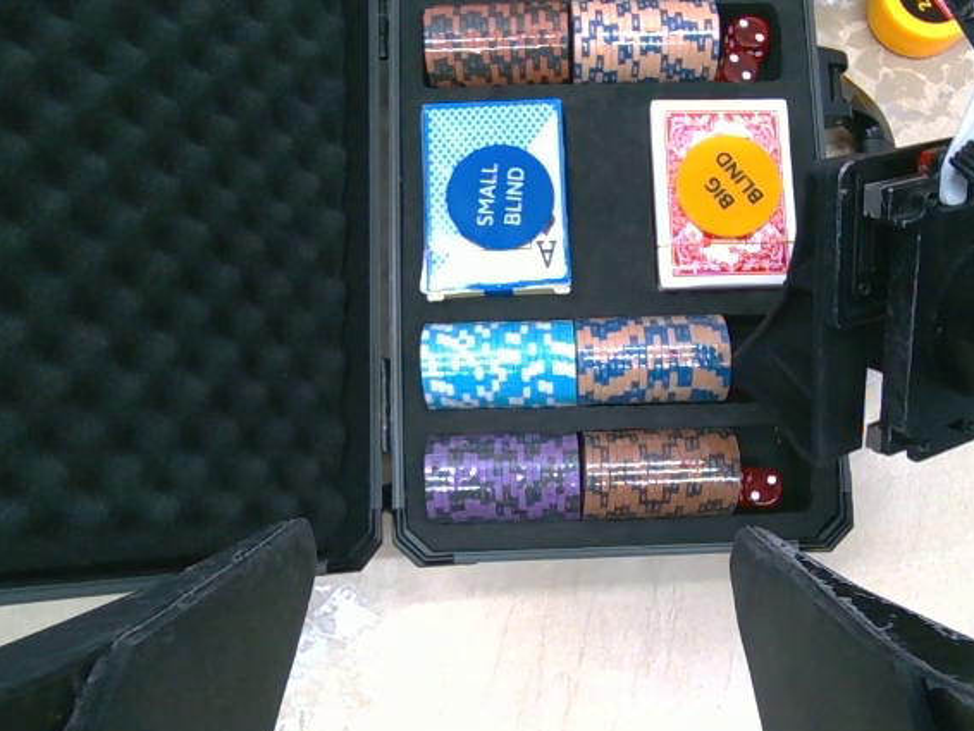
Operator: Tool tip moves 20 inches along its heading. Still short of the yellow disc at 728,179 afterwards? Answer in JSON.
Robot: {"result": false}
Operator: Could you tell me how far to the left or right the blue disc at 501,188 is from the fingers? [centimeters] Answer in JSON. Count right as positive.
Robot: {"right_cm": -1.8}
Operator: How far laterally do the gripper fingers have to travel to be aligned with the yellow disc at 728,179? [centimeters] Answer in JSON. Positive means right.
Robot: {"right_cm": 8.6}
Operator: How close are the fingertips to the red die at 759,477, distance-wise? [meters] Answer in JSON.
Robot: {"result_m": 0.220}
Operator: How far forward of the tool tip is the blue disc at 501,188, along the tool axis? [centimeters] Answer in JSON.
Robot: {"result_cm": 22.0}
